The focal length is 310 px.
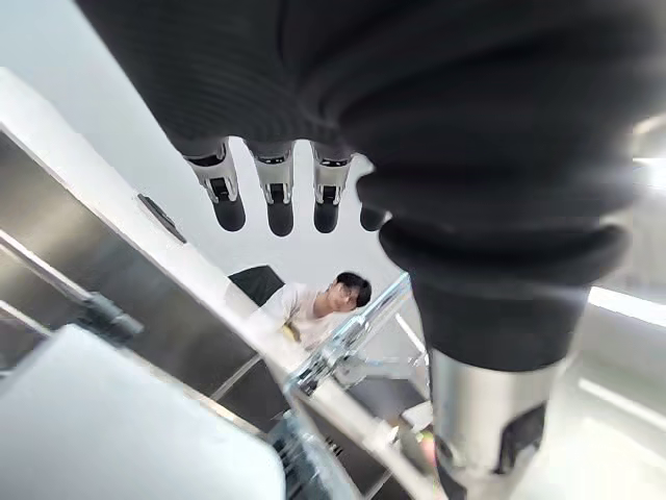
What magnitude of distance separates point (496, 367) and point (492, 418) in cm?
1.8

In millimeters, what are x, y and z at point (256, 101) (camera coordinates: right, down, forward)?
(-19, -35, 71)

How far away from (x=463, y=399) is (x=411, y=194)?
0.05 meters

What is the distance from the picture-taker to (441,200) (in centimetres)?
5.4

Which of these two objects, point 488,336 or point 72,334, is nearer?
point 488,336

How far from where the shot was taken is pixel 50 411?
125 millimetres

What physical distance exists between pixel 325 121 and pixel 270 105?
0.01 m

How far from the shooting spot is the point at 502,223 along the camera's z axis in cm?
5.1

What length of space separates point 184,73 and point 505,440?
112 mm

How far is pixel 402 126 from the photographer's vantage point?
53mm

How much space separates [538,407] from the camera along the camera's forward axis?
0.248ft

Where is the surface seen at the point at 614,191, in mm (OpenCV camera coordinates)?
(43, -11, 50)

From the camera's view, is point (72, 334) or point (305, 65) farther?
point (72, 334)

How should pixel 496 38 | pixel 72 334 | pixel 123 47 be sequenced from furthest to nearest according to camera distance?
pixel 72 334 > pixel 123 47 > pixel 496 38

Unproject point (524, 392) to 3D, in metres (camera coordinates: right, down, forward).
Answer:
(0.041, 0.030, 0.070)

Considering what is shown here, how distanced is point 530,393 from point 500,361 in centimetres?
1.3

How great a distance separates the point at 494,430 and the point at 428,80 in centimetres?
8.0

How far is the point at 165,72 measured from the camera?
0.07 m

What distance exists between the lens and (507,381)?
0.07 meters

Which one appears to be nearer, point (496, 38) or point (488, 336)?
point (496, 38)

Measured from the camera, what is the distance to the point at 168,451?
0.481 ft

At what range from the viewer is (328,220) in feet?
0.63

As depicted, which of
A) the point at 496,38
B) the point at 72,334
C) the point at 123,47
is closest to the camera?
the point at 496,38
